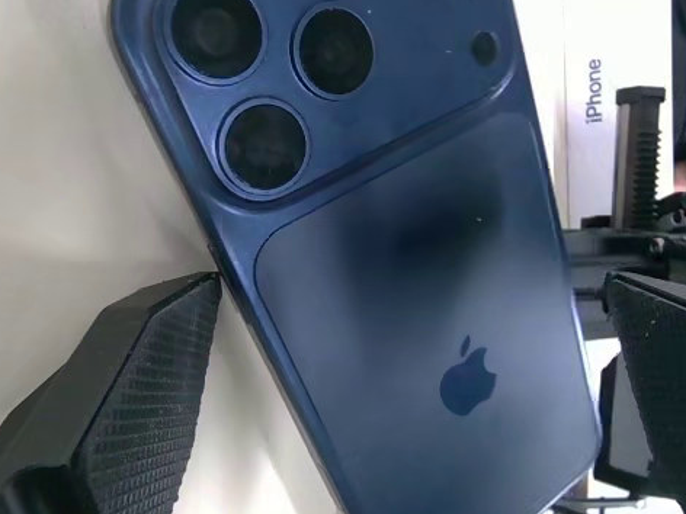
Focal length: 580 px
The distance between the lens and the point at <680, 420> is 7.9 centimeters.
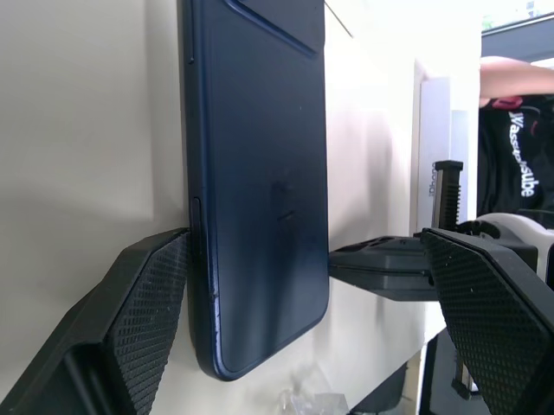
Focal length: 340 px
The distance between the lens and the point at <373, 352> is 22.9 centimeters.
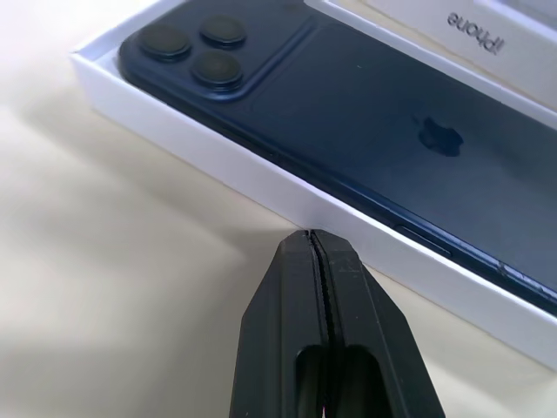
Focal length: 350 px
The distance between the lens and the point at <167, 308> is 8.6 centimeters.
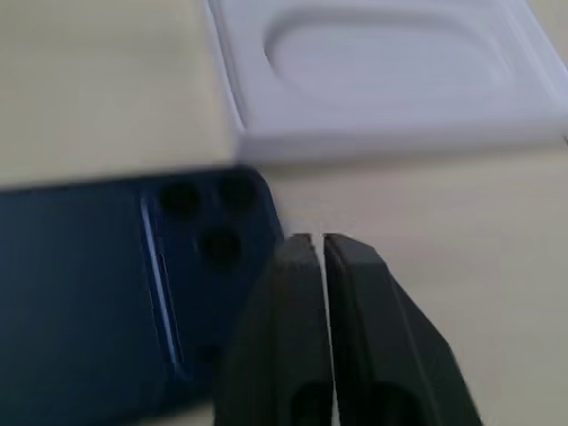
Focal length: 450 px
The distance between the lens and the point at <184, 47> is 18.4 centimeters.
